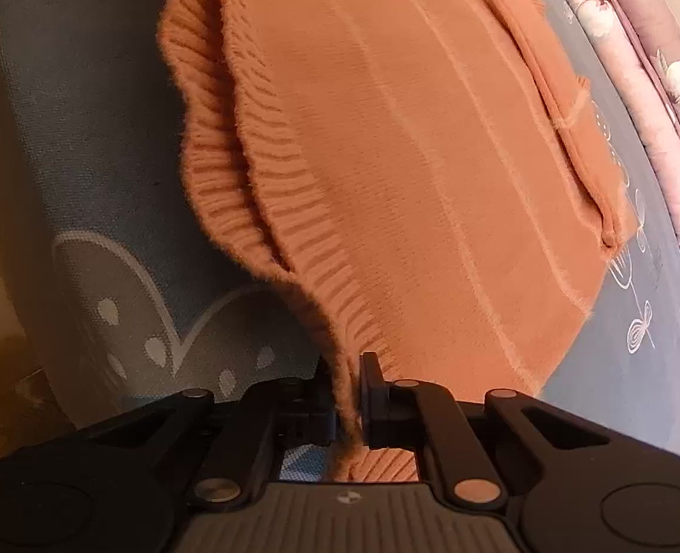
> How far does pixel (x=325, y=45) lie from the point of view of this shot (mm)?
200 mm from the camera.
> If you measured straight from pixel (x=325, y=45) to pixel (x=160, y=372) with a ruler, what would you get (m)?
About 0.170 m apart.
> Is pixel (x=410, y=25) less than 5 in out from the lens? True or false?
False
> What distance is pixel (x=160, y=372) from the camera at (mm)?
Depth: 129 mm.
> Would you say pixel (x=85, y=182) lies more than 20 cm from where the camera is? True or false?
False
